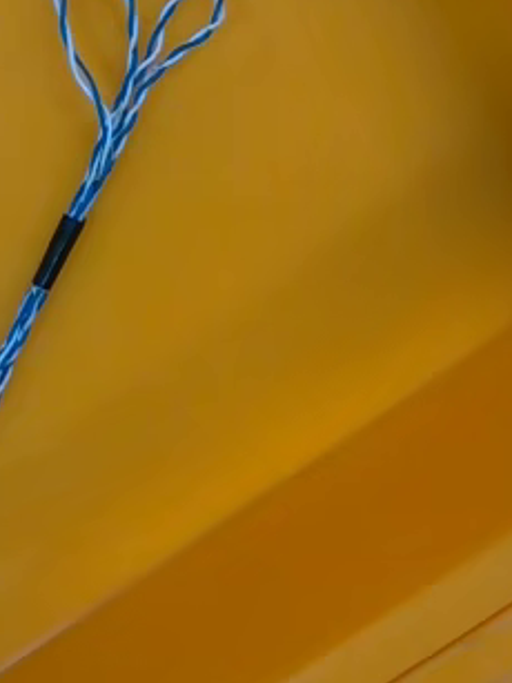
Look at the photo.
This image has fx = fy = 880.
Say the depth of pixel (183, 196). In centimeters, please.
21.9 centimeters.

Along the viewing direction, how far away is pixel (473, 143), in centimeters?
22.7 centimeters.

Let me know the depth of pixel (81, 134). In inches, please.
8.3 inches.

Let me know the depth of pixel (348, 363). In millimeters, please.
239 millimeters.

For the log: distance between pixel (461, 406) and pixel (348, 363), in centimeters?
3.2 centimeters.

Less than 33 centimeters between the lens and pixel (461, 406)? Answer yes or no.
Yes.

